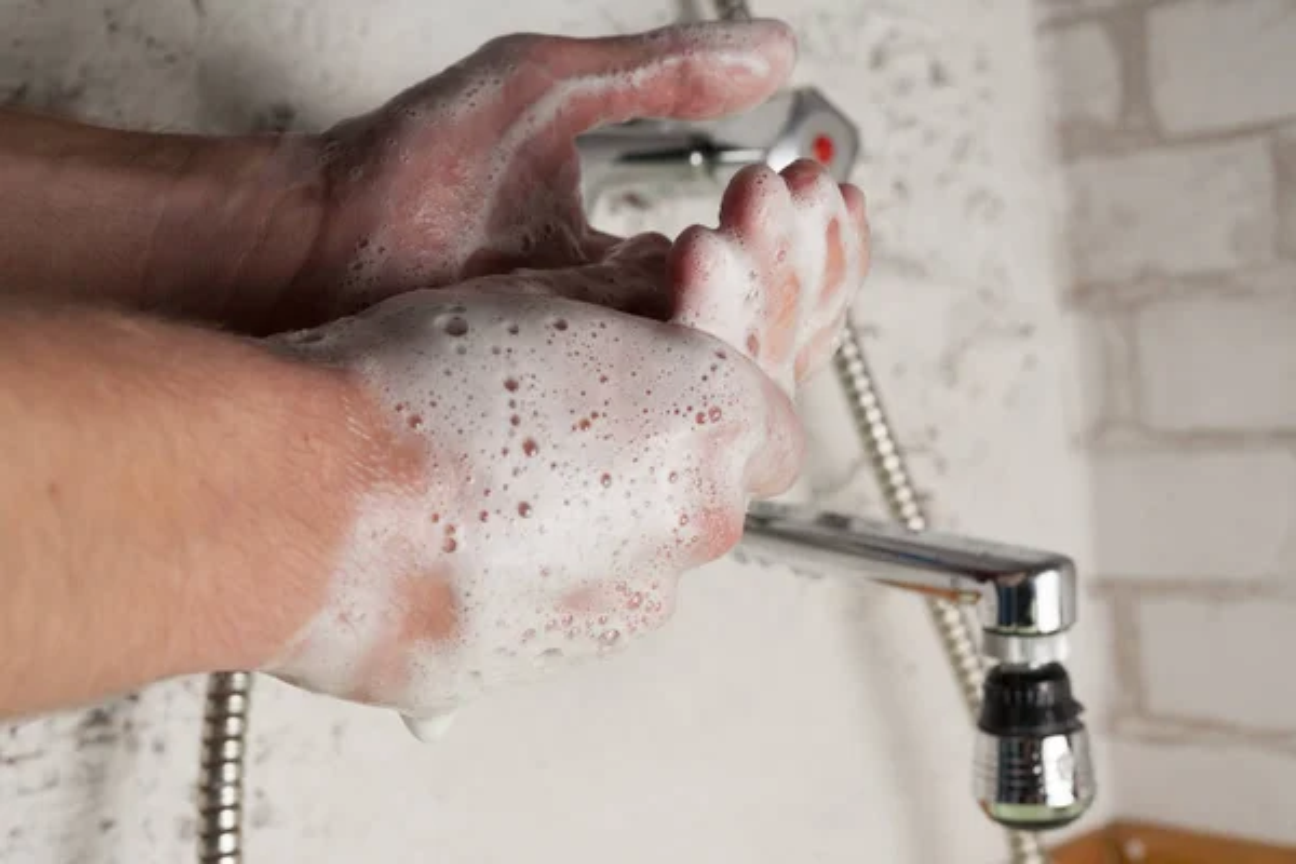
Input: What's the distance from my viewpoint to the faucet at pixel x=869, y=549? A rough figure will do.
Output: Approximately 675 millimetres.
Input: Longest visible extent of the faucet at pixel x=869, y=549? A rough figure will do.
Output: My estimate is 270 millimetres.
